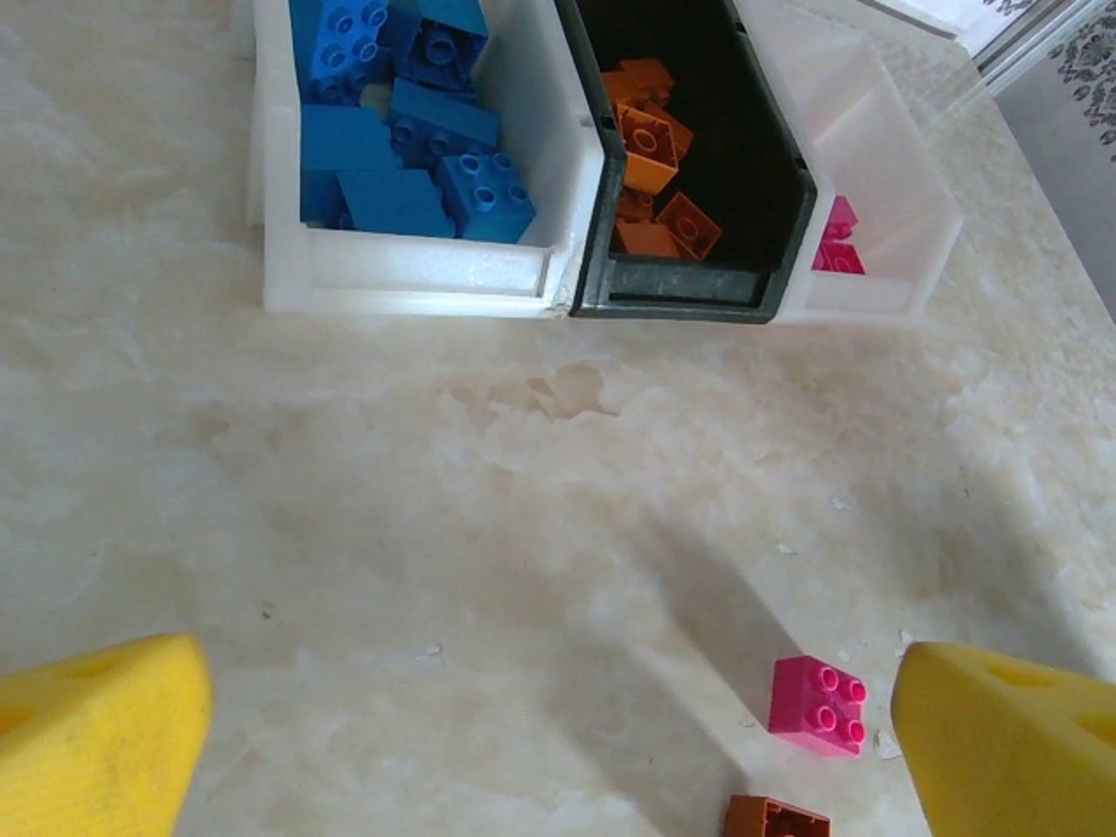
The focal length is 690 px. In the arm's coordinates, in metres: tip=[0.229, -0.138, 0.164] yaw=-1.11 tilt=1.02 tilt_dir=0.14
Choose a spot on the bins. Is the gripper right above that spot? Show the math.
Bins: pixel (408, 276)
Where the gripper would land: (326, 735)
Offset right in the image ≈ -0.001 m
Offset up in the image ≈ 0.152 m
Image right, in the arm's axes = (cos(yaw), sin(yaw)) = (cos(-1.11), sin(-1.11)) = (0.445, -0.896)
Image up, in the arm's axes = (-sin(yaw), cos(yaw)) = (0.896, 0.445)
Move = offset right × image right + offset up × image up = -0.001 × (0.445, -0.896) + 0.152 × (0.896, 0.445) = (0.136, 0.069) m
Target = tip + move = (0.229, -0.138) + (0.136, 0.069) = (0.365, -0.069) m
Distance to move = √(0.136² + 0.069²) = 0.153 m
Lined up (within 0.02 m)? 0.153 ≥ 0.02, so no
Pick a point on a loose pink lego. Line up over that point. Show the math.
Loose pink lego: pixel (816, 701)
Where the gripper would land: (326, 735)
Offset right in the image ≈ 0.188 m
Offset up in the image ≈ 0.018 m
Image right, in the arm's axes = (cos(yaw), sin(yaw)) = (cos(-1.11), sin(-1.11)) = (0.445, -0.896)
Image up, in the arm's axes = (-sin(yaw), cos(yaw)) = (0.896, 0.445)
Move = offset right × image right + offset up × image up = 0.188 × (0.445, -0.896) + 0.018 × (0.896, 0.445) = (0.100, -0.160) m
Target = tip + move = (0.229, -0.138) + (0.100, -0.160) = (0.329, -0.298) m
Distance to move = √(0.100² + (-0.160)²) = 0.189 m
Lined up to begin with (within 0.02 m)? 0.189 ≥ 0.02, so no
